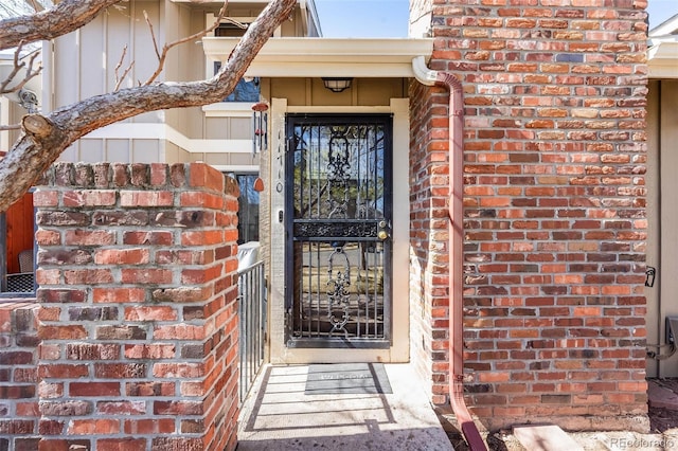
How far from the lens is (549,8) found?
2309mm

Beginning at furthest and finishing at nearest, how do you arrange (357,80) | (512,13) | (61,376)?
1. (357,80)
2. (512,13)
3. (61,376)

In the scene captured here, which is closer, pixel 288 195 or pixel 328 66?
pixel 328 66

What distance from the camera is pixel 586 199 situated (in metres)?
2.32

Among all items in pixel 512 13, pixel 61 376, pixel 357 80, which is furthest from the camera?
pixel 357 80

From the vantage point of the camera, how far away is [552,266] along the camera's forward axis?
2314 millimetres

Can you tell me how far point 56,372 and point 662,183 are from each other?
4079 millimetres

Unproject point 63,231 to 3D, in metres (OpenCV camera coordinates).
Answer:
(-1.04, 0.02, 1.31)

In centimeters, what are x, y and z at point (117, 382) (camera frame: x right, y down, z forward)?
(-85, 60, 133)

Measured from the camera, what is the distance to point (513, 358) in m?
2.31

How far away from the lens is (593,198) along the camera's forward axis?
2.32m

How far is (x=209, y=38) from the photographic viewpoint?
2.31 m

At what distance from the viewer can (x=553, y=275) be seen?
91.0 inches

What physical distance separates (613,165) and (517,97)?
79 centimetres

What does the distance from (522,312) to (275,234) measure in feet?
6.44

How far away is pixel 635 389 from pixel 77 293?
10.6ft

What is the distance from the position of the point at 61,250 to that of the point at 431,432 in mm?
2081

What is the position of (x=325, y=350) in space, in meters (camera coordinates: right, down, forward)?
(-0.11, 1.07, 2.98)

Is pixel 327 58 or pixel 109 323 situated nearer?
pixel 109 323

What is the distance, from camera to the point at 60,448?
4.29 ft

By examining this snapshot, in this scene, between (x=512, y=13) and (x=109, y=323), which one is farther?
(x=512, y=13)

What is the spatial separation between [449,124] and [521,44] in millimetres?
727

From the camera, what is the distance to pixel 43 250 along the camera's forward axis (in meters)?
1.31
